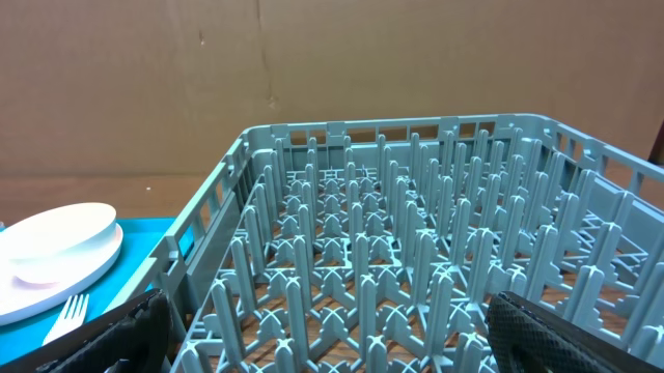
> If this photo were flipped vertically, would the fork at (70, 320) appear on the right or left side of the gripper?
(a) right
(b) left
b
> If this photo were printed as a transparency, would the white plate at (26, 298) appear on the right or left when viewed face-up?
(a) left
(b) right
a
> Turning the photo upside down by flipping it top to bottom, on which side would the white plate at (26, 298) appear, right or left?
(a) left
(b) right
a
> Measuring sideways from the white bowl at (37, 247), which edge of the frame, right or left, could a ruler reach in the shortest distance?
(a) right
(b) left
b
